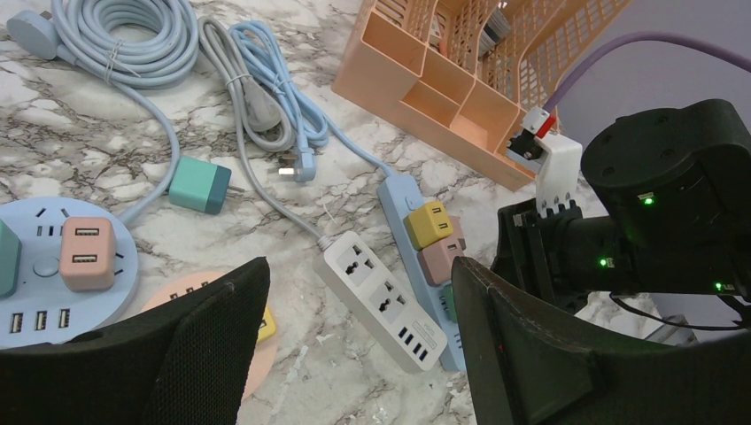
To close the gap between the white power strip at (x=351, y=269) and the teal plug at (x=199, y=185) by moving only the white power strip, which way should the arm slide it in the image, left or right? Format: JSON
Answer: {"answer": "left"}
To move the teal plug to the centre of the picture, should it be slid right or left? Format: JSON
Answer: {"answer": "right"}
